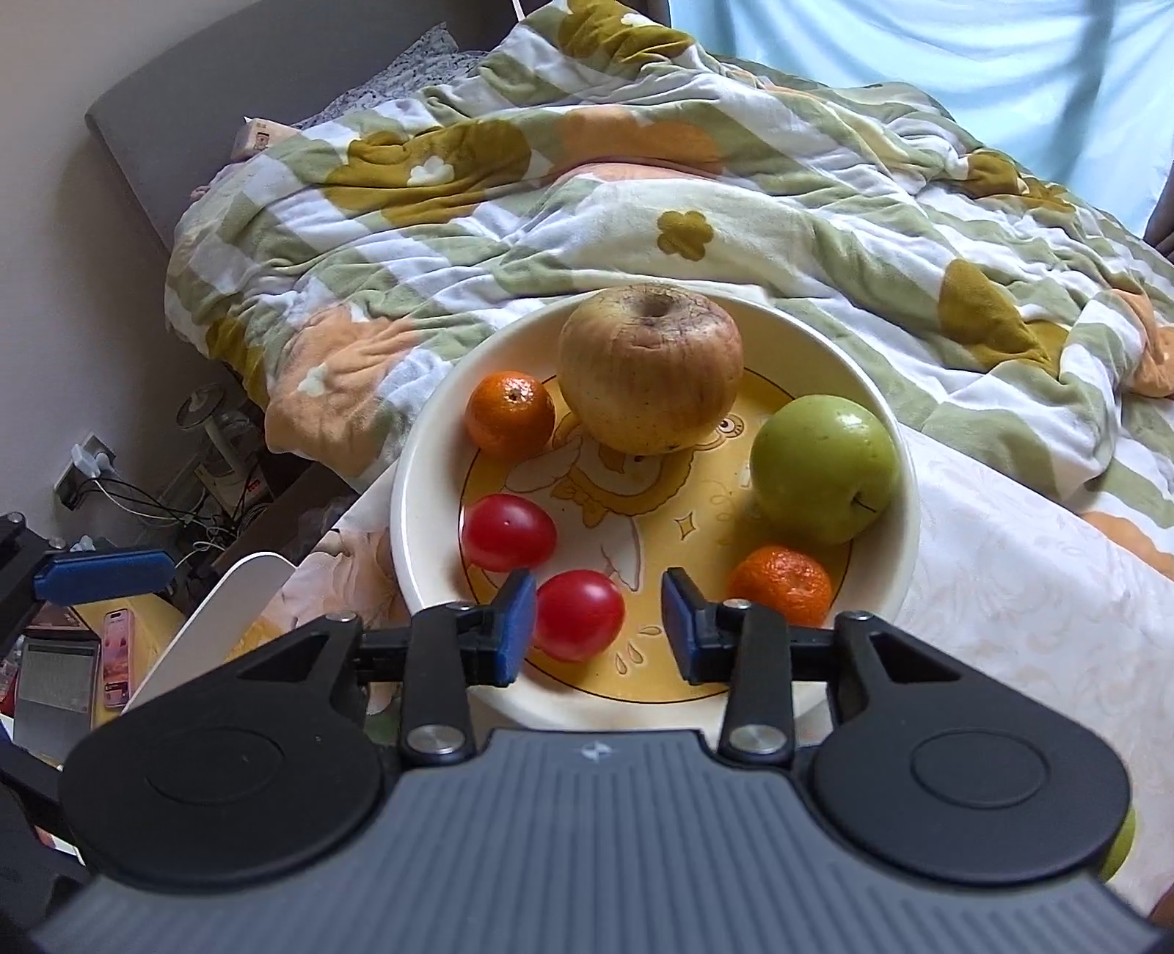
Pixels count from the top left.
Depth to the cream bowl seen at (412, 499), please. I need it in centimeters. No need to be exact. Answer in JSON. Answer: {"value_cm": 20}
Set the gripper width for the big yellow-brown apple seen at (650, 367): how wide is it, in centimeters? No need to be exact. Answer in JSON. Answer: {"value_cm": 7}
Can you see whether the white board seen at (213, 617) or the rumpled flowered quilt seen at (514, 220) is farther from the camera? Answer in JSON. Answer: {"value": "rumpled flowered quilt"}
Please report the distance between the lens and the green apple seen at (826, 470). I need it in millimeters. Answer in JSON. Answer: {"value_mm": 168}
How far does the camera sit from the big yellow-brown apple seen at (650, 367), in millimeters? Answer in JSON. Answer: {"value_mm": 180}
